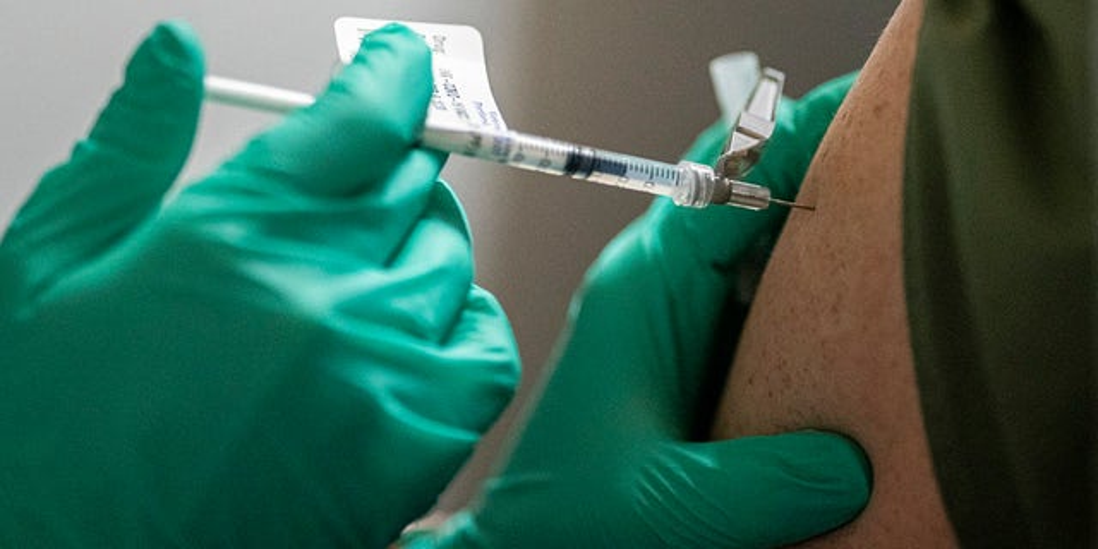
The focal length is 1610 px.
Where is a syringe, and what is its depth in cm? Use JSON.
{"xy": [541, 153], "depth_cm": 35.7}
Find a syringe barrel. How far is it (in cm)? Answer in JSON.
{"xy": [560, 158], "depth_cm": 36.0}
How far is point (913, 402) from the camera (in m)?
0.35
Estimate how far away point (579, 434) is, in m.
0.39
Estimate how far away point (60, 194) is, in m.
0.33
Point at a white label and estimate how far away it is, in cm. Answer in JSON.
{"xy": [448, 72], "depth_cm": 36.8}
